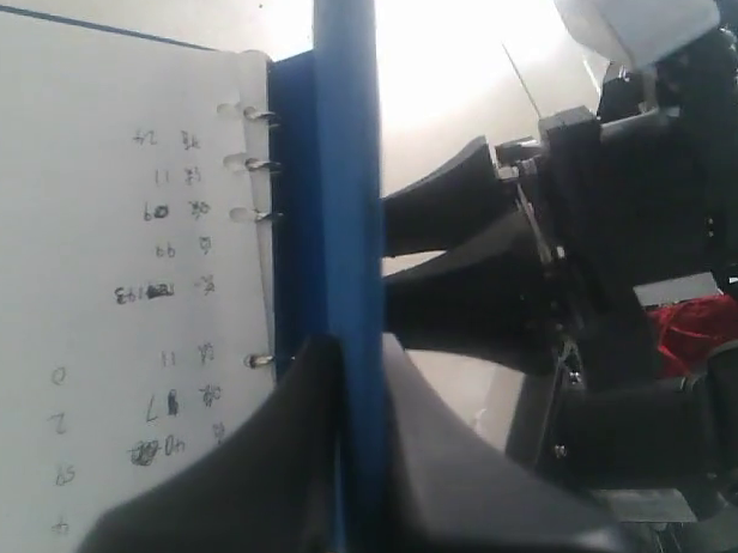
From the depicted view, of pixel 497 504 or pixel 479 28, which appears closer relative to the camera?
pixel 497 504

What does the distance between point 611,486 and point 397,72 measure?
335mm

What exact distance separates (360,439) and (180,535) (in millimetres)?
46

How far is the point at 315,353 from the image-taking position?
0.106 m

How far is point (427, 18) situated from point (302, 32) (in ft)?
0.624

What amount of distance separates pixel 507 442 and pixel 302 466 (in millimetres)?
383

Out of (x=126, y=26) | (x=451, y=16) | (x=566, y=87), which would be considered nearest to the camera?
(x=126, y=26)

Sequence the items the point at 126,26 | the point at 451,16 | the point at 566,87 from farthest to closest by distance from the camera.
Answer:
the point at 566,87
the point at 451,16
the point at 126,26

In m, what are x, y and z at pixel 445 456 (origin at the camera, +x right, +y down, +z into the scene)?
(0.009, 0.022, 0.075)

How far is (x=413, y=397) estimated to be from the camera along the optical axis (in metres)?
0.092

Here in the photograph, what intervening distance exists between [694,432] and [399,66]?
1.069 ft

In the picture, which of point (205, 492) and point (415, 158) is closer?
point (205, 492)

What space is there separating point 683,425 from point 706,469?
0.092 ft

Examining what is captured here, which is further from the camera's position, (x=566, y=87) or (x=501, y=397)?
(x=566, y=87)

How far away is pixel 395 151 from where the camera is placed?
42.0 cm

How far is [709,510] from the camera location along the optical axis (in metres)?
0.401

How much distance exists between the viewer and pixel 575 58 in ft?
2.830

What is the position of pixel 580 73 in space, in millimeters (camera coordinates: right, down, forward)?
(308, -296, 854)

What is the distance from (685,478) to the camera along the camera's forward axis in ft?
1.264

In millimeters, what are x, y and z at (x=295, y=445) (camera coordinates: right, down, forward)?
(-9, 21, 76)

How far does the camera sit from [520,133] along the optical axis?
615 mm

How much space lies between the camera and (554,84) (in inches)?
29.44

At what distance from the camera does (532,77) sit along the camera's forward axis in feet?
2.278
